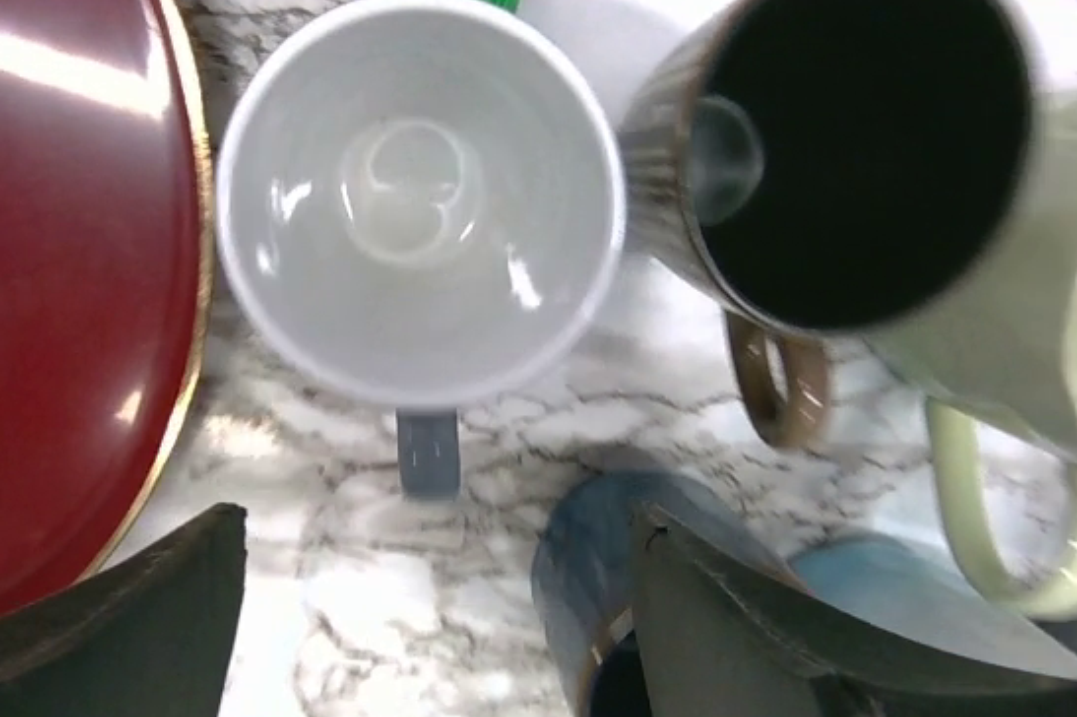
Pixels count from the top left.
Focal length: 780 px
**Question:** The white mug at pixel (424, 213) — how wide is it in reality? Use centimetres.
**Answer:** 6.8 centimetres.

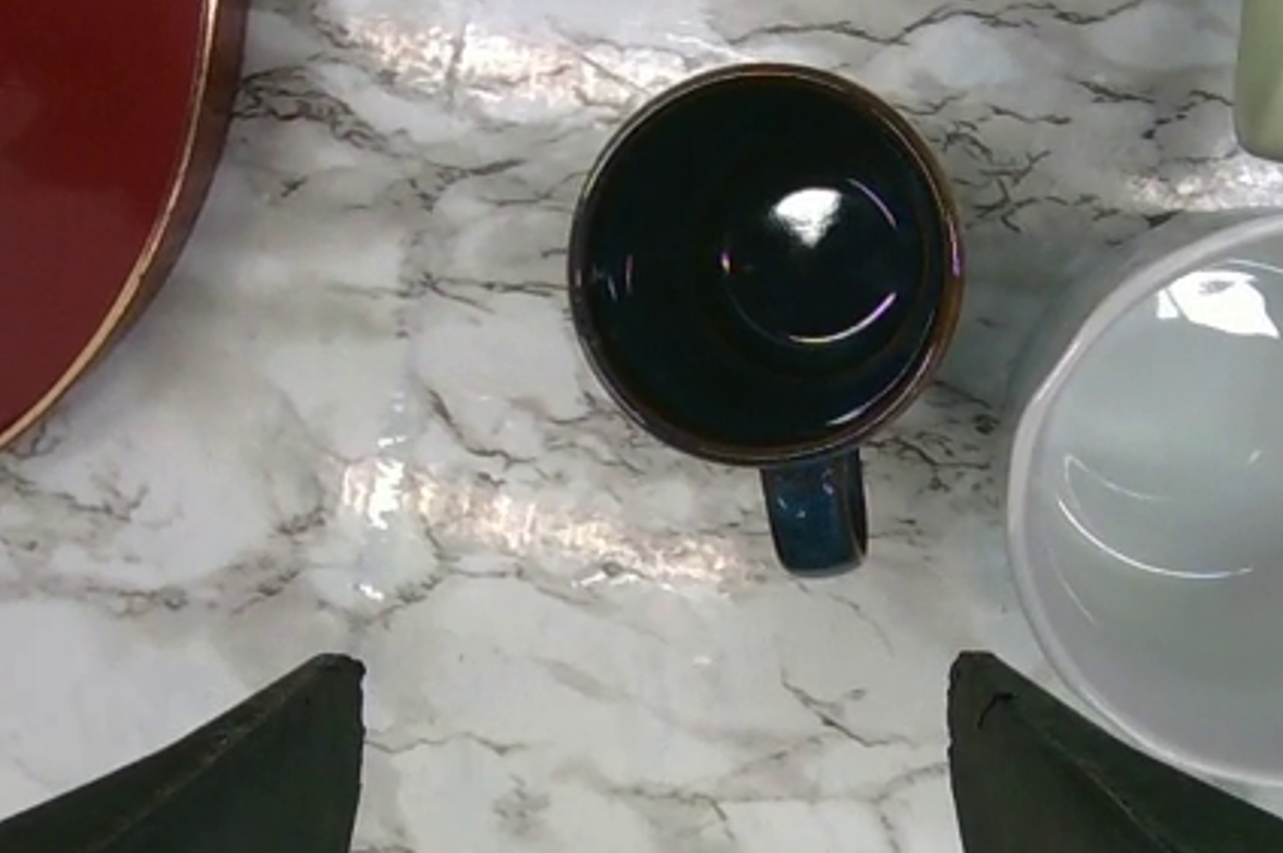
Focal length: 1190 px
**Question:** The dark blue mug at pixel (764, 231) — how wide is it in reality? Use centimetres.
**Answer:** 6.2 centimetres.

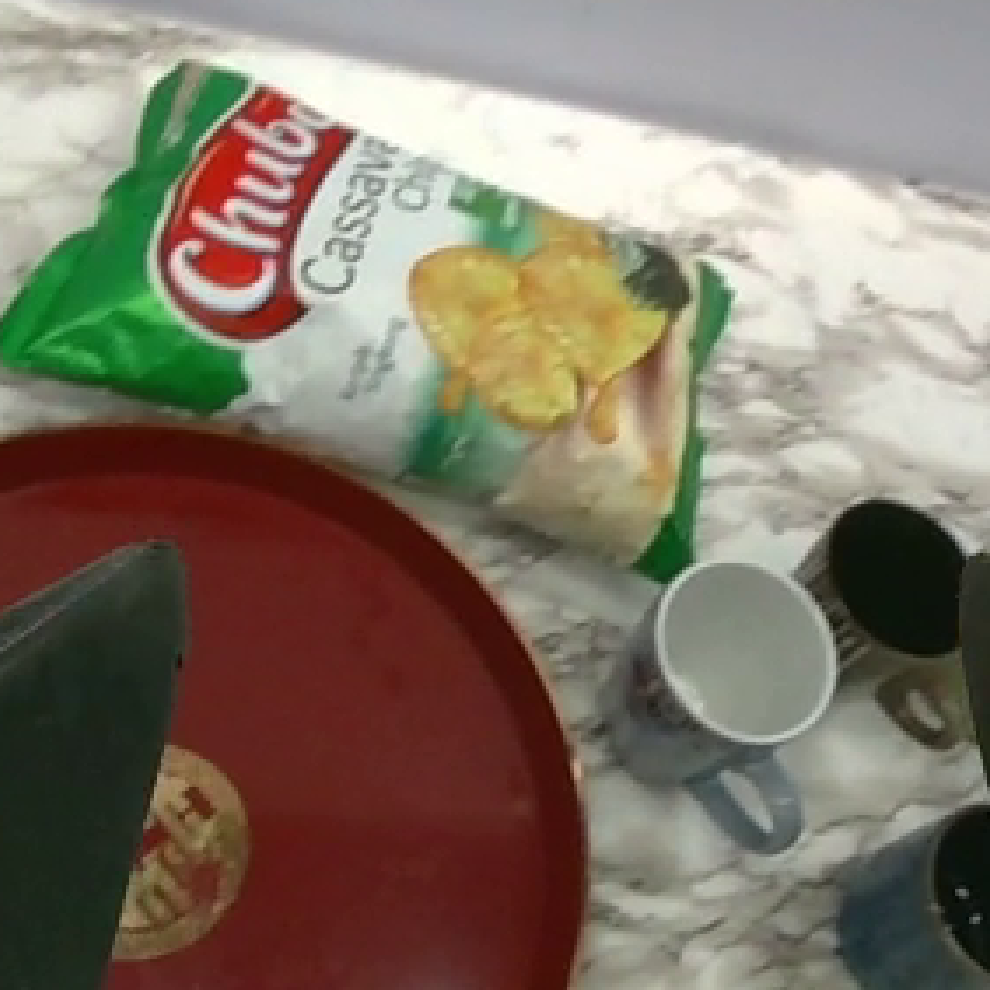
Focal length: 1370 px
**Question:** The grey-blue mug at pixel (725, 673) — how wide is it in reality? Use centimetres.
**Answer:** 7.5 centimetres.

